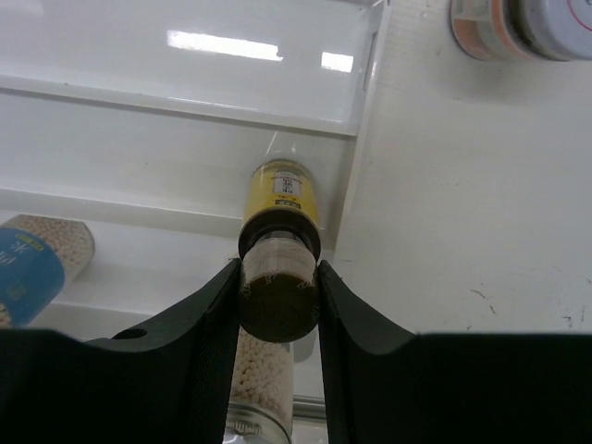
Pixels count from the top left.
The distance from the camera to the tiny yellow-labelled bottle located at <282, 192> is 0.17 metres.
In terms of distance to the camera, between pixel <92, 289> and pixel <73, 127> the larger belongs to pixel <92, 289>.
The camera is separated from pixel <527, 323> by 0.31 metres.
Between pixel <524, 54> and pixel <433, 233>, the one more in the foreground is pixel <524, 54>.
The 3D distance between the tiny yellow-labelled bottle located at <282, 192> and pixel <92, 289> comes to 0.22 metres.
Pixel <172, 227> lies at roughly 0.27 metres from the camera.
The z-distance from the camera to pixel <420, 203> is 0.27 metres.
